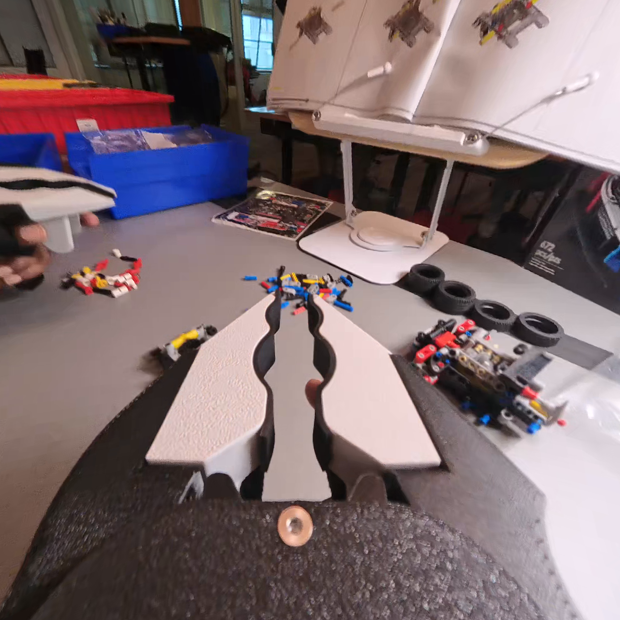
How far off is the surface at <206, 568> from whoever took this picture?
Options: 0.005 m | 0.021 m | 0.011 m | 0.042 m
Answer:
0.042 m
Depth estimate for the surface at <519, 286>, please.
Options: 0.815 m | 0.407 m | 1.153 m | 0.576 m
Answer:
0.407 m
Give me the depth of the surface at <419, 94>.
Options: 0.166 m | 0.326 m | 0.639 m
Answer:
0.326 m
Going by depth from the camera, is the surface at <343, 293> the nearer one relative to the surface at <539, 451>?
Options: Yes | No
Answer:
No
